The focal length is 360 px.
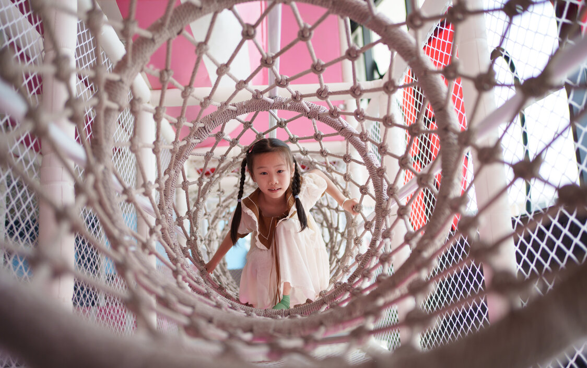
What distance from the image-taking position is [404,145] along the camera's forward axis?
1.25m

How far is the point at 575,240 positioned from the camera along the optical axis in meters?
0.60

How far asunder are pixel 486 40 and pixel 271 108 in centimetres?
56

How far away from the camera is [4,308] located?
261mm

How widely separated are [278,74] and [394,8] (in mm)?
1302

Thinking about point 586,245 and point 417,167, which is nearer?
point 586,245

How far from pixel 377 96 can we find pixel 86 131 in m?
0.93

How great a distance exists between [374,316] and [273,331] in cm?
16

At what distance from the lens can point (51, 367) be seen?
10.4 inches

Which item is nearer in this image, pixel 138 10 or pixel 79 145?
pixel 79 145

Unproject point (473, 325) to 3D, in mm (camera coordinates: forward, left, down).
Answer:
(1001, -497, 392)

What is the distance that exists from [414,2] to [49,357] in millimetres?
607

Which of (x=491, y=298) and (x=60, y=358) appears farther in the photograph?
(x=491, y=298)

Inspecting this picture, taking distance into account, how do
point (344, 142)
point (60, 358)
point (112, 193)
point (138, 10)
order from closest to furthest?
point (60, 358)
point (112, 193)
point (138, 10)
point (344, 142)

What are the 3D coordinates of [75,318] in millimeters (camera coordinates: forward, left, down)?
(277, 166, 103)

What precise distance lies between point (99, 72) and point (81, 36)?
505 millimetres

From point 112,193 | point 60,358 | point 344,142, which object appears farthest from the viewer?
point 344,142

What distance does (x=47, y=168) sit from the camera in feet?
2.11

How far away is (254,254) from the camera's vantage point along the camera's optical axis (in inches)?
50.5

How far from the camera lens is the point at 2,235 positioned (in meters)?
0.66

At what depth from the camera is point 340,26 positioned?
74.7 inches

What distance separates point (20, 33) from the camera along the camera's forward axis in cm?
67

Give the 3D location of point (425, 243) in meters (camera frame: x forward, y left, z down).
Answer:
(0.59, -0.22, 0.10)
